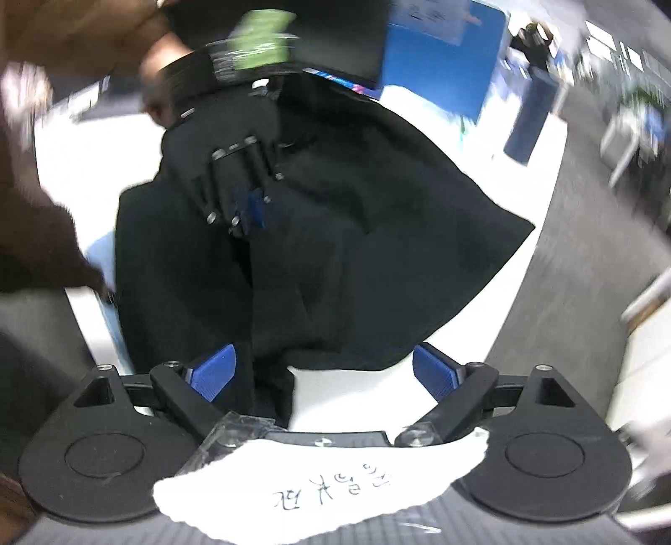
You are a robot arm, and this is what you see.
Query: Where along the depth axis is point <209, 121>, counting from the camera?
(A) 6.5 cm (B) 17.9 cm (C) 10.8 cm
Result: (B)
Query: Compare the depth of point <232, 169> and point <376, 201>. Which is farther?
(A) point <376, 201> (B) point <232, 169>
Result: (A)
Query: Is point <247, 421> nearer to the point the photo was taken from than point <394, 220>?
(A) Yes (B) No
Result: (A)
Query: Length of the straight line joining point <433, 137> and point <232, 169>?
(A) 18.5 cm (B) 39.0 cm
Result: (B)
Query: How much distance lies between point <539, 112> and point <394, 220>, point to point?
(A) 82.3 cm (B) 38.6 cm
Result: (B)
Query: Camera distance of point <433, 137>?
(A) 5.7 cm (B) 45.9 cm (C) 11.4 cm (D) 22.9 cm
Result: (B)
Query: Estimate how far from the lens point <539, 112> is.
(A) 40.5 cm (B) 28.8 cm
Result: (A)
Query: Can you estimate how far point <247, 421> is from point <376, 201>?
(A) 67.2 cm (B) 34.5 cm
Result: (B)
